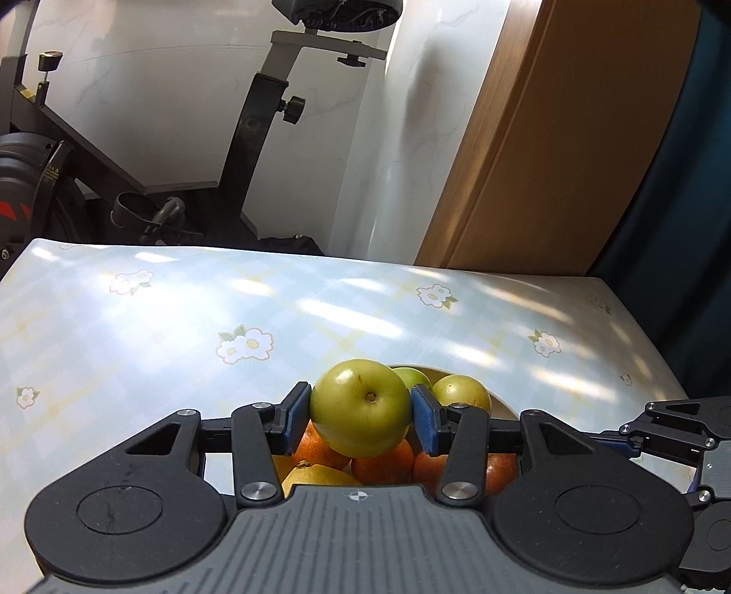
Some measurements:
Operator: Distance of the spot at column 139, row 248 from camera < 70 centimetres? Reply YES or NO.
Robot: YES
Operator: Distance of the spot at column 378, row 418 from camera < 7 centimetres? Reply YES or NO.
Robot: NO
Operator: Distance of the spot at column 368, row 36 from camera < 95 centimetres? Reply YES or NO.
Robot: YES
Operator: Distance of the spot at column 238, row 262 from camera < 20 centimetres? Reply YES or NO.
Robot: NO
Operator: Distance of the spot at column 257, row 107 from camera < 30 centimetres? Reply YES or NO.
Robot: NO
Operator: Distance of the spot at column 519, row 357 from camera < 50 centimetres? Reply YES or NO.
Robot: YES
